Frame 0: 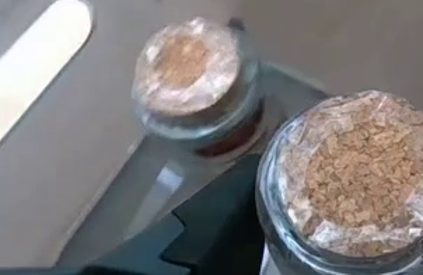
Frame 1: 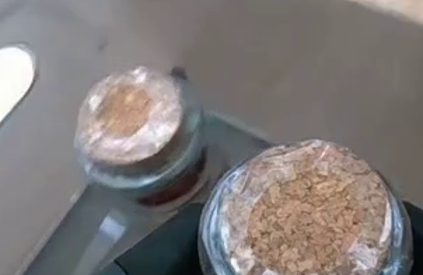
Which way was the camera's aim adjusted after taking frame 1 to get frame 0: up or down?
down

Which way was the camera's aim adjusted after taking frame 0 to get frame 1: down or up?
up

